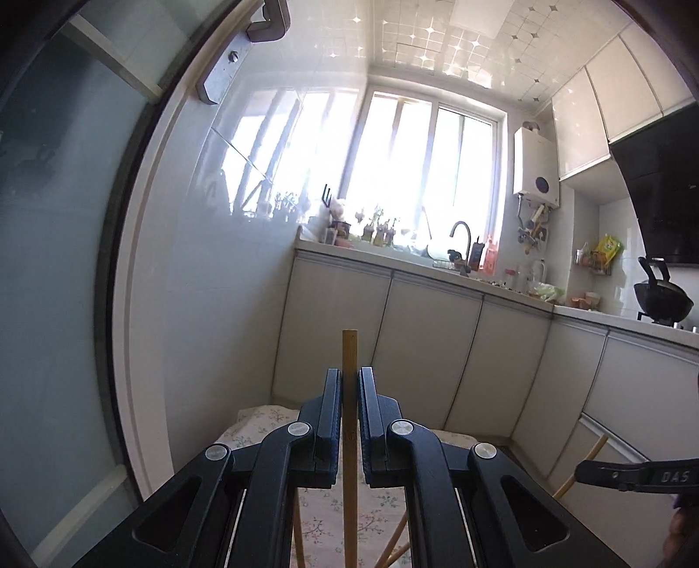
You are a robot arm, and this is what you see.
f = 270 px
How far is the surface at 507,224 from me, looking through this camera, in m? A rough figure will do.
roughly 1.49 m
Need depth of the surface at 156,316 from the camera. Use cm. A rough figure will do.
roughly 22 cm
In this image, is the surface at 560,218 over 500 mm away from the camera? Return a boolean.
true
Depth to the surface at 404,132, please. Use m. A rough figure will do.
roughly 1.63 m
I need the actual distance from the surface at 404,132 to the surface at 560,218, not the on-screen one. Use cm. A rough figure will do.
roughly 125 cm
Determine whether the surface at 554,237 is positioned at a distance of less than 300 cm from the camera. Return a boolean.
true
